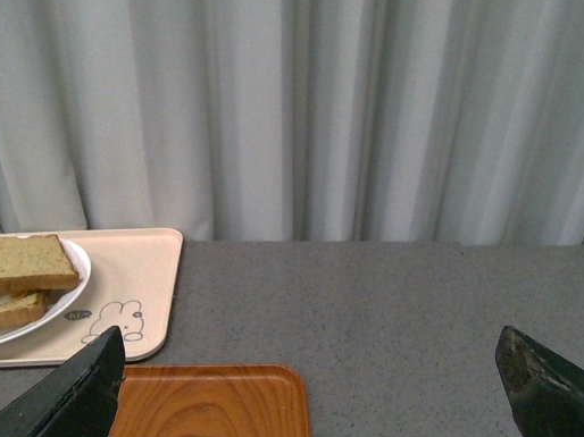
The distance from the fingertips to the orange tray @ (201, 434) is 337 mm.
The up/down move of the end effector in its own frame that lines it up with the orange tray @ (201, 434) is 279 mm down.
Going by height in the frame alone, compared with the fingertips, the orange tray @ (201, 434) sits lower.
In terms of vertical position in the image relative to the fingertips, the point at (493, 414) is further down.
